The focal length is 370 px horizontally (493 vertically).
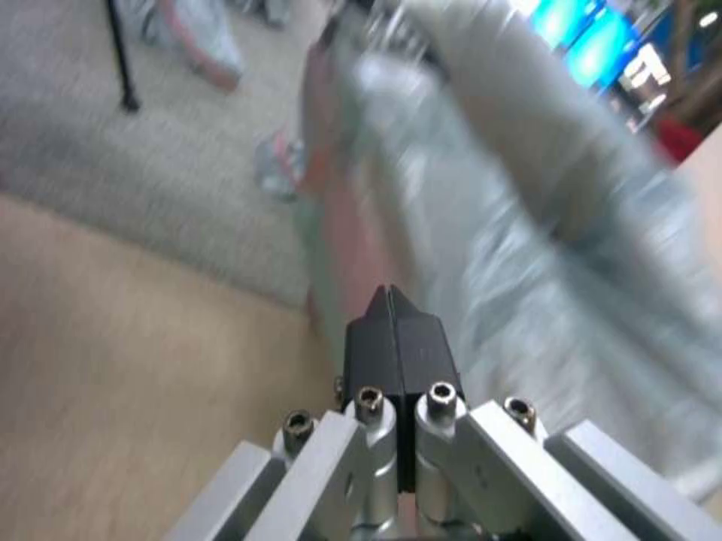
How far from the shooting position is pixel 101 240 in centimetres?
49.3

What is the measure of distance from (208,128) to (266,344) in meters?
0.42

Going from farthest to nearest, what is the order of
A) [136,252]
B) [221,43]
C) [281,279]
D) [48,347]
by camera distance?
[221,43], [281,279], [136,252], [48,347]

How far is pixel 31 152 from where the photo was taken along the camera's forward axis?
0.50 meters

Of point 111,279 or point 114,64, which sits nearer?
point 111,279

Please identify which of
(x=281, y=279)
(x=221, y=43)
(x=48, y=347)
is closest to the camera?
(x=48, y=347)

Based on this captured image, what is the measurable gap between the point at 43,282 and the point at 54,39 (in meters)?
0.43

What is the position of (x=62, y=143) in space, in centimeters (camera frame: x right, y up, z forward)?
(-44.7, 14.3, 54.0)

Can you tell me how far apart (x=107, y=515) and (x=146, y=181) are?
39.8 cm

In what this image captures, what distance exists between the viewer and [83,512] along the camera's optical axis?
0.33 m

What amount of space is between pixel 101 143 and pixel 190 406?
0.38m

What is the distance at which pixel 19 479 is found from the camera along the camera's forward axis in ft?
1.05

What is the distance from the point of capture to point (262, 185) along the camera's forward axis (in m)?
0.79

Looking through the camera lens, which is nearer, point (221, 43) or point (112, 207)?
point (112, 207)

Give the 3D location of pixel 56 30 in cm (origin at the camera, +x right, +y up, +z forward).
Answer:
(-55.8, 33.0, 66.2)

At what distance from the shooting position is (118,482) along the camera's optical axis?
36.1 cm

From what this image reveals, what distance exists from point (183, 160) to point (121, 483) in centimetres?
45.7

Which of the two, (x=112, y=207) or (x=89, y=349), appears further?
(x=112, y=207)

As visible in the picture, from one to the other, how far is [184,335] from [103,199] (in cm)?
20.4

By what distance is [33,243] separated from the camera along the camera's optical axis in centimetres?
43.5

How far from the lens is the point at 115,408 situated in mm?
394

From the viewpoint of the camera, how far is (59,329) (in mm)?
401

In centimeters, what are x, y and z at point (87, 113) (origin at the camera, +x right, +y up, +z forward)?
(-45.4, 19.7, 60.0)
